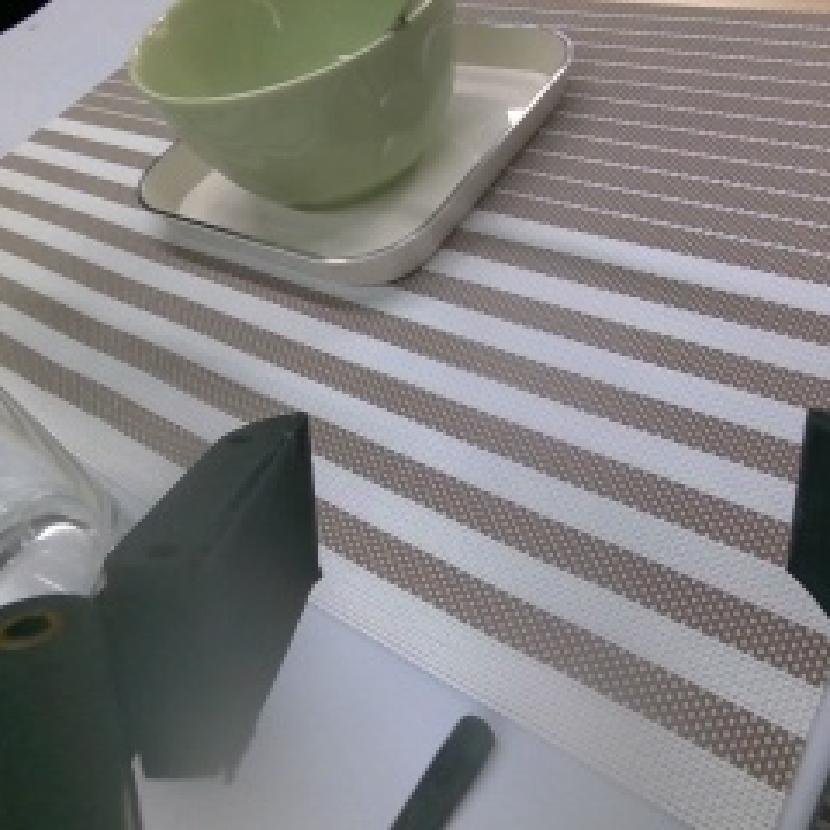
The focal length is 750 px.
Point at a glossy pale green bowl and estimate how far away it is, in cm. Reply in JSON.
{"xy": [295, 84], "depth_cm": 22.8}
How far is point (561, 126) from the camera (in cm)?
30.1
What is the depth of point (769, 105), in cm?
27.8
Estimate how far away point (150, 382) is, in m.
0.264
